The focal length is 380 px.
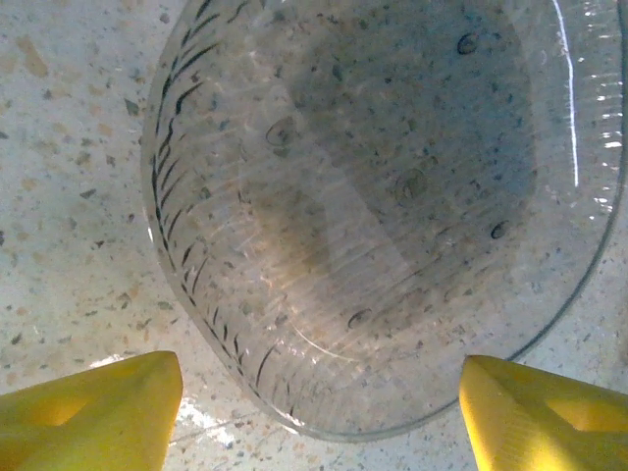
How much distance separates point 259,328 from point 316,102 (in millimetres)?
67

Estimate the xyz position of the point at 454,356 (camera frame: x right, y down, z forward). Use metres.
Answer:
(0.057, 0.049, 0.154)

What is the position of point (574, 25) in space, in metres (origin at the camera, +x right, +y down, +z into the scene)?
(0.087, -0.070, 0.127)

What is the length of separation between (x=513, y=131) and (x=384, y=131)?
5.2 cm

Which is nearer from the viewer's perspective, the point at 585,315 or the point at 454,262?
the point at 454,262

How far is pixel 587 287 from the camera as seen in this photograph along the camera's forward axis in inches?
6.93

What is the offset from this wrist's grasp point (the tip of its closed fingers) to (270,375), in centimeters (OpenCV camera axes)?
(-1.5, 1.1, 2.9)

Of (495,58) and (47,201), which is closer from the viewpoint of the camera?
(47,201)

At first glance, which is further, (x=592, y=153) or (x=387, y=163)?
(x=592, y=153)

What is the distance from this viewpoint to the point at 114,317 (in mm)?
98

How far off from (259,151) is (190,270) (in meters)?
0.04

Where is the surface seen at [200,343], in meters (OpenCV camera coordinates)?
(-0.033, 0.031, 0.109)

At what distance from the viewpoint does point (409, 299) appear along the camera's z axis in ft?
0.44

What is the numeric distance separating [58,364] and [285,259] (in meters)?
0.06

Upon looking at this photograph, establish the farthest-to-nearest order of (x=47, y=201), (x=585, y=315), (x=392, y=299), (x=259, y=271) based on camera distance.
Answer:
(x=585, y=315) > (x=392, y=299) > (x=259, y=271) > (x=47, y=201)

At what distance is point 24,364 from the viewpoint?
93 millimetres

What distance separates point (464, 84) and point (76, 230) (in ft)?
0.38

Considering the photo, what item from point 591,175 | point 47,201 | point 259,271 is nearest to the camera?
point 47,201

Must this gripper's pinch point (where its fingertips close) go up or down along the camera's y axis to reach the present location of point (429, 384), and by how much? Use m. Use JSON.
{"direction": "down", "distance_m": 0.026}

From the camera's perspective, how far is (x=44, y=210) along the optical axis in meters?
0.09

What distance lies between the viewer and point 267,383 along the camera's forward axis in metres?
0.12

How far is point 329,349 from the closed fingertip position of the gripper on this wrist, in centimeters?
3.5

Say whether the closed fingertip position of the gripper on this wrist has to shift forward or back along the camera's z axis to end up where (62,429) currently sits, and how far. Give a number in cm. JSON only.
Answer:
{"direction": "back", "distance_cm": 3.4}

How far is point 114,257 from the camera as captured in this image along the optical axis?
0.09 metres

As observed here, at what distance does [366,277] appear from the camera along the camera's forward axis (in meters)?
0.12

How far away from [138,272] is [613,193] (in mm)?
187

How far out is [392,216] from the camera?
0.12 metres
